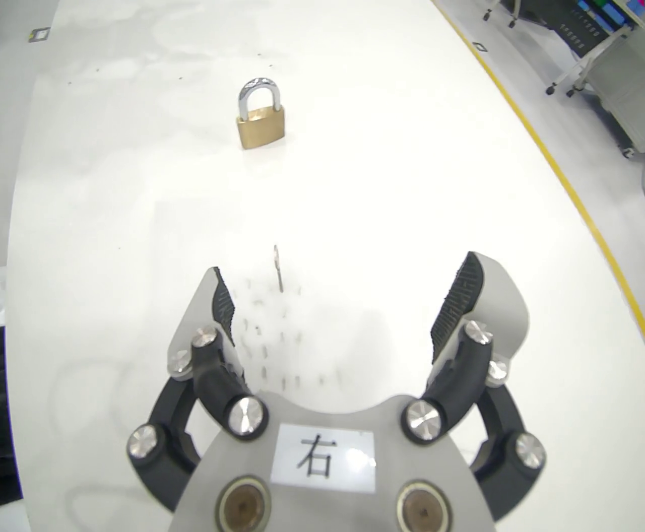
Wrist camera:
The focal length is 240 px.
### Say the depth of the padlock near (260, 122). (Unit: inches) Reply in plain English.
Seen from the camera, the padlock near (260, 122) lies at a depth of 8.4 inches.

### Say the depth of point (329, 293). (Unit: inches) Reply in plain English.
Seen from the camera, point (329, 293) lies at a depth of 7.8 inches.

### Say the depth of the key near (277, 266). (Unit: inches) Reply in plain English.
Seen from the camera, the key near (277, 266) lies at a depth of 7.7 inches.

### Say the depth of point (345, 206). (Unit: inches) Reply in plain English.
Seen from the camera, point (345, 206) lies at a depth of 9.1 inches.

### Say the depth of point (201, 30). (Unit: inches) Reply in plain English.
Seen from the camera, point (201, 30) lies at a depth of 11.2 inches.

### Say the depth of point (172, 146). (Unit: inches) Reply in plain English.
Seen from the camera, point (172, 146) lies at a depth of 8.7 inches.

